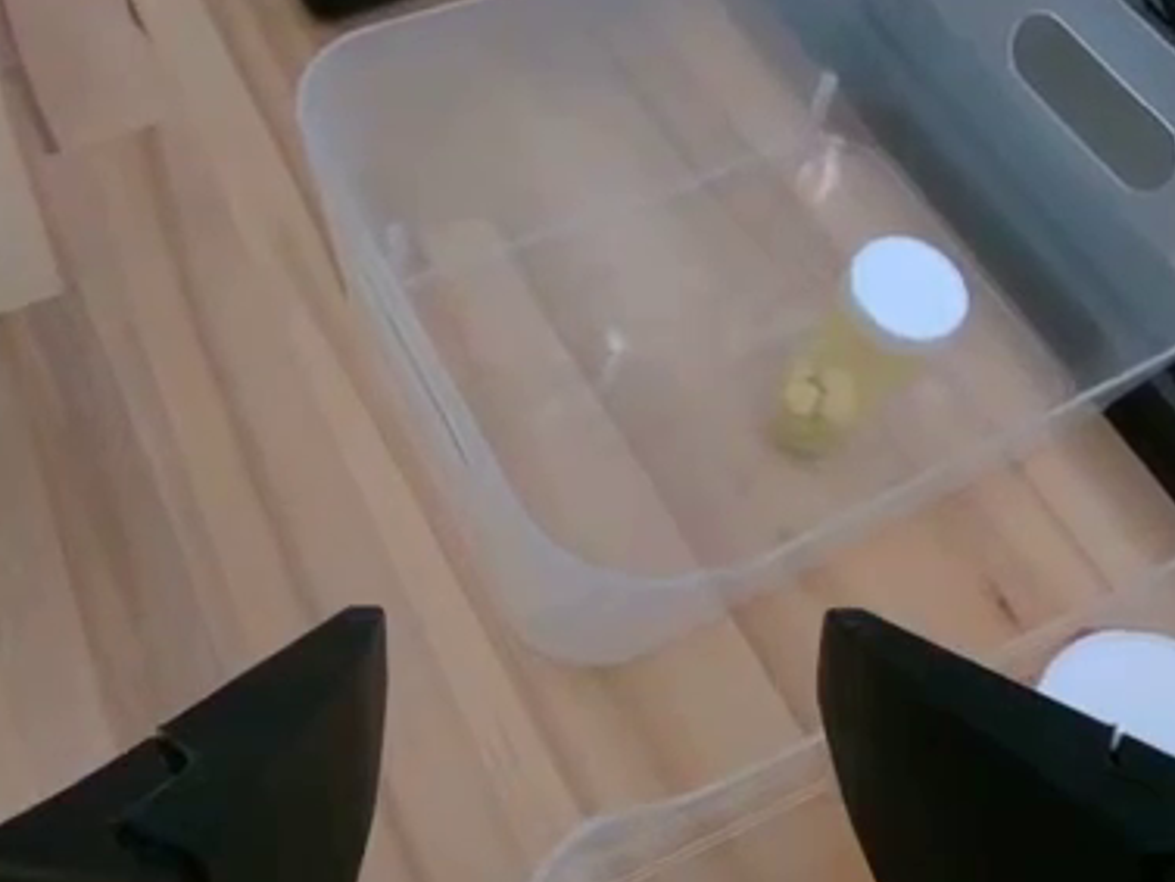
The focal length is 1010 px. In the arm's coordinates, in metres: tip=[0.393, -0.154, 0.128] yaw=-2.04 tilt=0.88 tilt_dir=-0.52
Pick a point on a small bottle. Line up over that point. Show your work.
Small bottle: at (905, 300)
Spot straight below the gripper: (534, 849)
Offset right in the image ≈ 0.076 m
Offset up in the image ≈ 0.102 m
Image right, in the arm's axes = (cos(yaw), sin(yaw)) = (cos(-2.04), sin(-2.04)) = (-0.452, -0.892)
Image up, in the arm's axes = (-sin(yaw), cos(yaw)) = (0.892, -0.452)
Move = offset right * image right + offset up * image up = 0.076 * (-0.452, -0.892) + 0.102 * (0.892, -0.452) = (0.057, -0.114) m
New position = tip + move = (0.393, -0.154) + (0.057, -0.114) = (0.450, -0.268) m
Distance to move = sqrt(0.057^2 + (-0.114)^2) = 0.127 m
Lined up before moving (within 0.02 m)? 0.127 >= 0.02, so no
